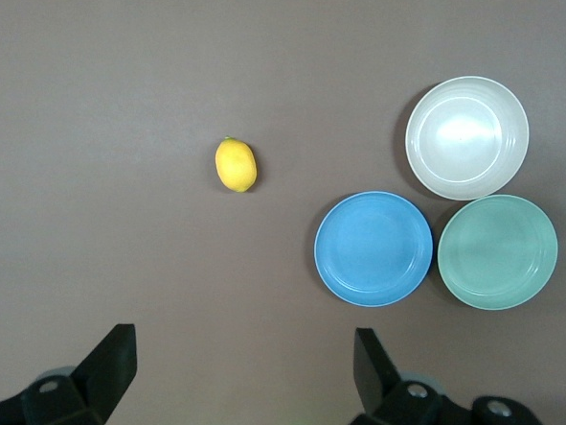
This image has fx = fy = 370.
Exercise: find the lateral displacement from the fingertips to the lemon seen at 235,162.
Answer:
Left by 0.043 m
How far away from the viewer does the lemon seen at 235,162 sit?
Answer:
~0.574 m
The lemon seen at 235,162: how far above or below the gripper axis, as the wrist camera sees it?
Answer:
Up by 0.092 m
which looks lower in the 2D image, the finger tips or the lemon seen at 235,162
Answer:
The finger tips
